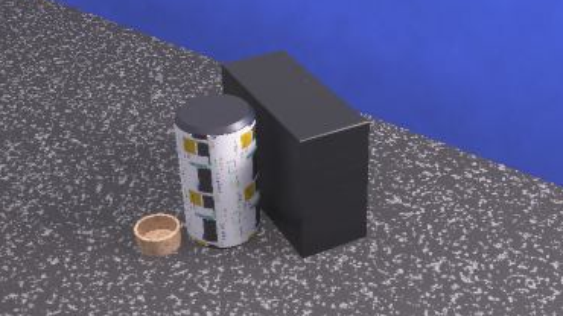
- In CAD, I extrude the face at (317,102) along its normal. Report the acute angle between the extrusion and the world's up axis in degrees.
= 0
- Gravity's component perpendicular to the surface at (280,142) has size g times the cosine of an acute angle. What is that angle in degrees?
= 90
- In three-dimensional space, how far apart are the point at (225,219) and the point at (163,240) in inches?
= 2
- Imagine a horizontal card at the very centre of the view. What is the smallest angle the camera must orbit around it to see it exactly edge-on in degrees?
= 32
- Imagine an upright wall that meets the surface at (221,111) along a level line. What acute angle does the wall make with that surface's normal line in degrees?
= 0
